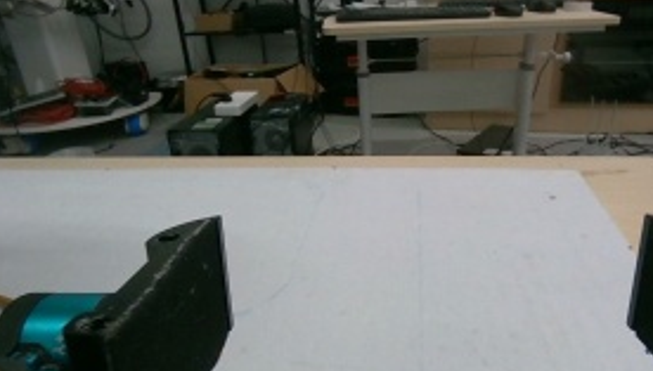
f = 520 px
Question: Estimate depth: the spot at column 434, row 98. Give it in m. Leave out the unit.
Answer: 1.89

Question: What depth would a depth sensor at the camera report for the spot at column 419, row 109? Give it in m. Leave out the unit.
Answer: 1.91

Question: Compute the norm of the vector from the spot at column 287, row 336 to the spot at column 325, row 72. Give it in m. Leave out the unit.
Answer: 2.70

